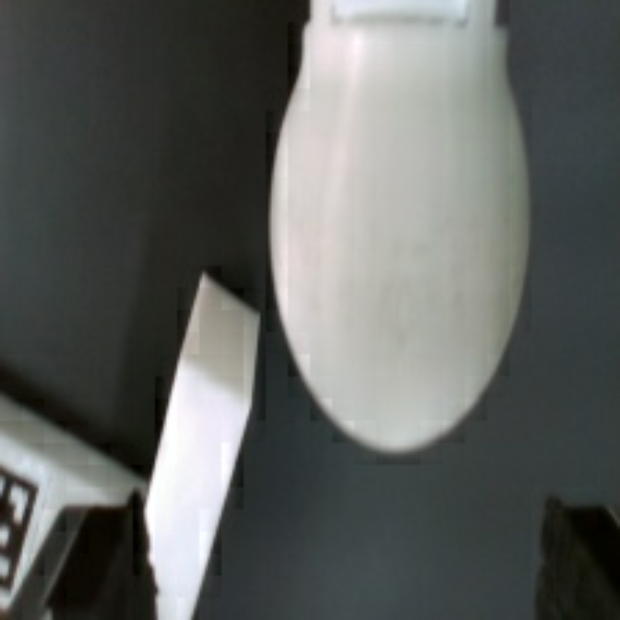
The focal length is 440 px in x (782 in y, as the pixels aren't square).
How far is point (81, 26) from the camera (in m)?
0.125
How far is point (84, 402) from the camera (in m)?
0.155
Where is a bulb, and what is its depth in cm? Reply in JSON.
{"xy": [402, 208], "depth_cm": 8.3}
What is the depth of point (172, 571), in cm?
13.4
